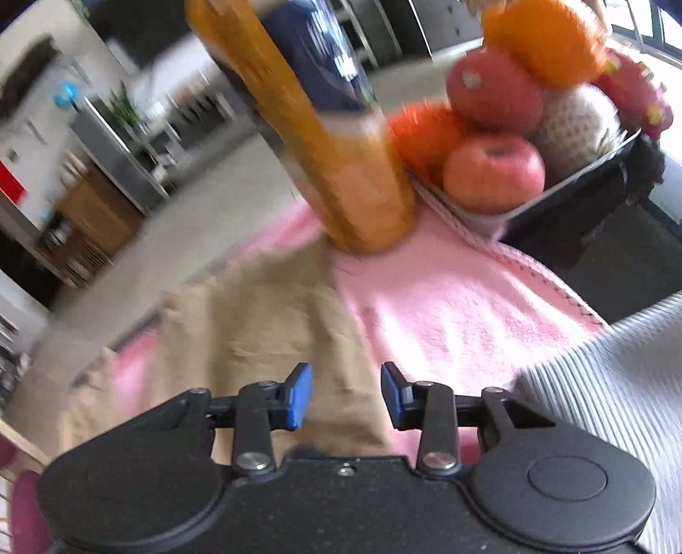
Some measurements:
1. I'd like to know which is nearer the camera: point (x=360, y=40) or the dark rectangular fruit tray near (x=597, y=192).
The dark rectangular fruit tray near (x=597, y=192) is nearer the lens.
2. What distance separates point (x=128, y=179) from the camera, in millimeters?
About 1612mm.
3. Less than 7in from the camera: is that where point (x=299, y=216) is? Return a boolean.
false
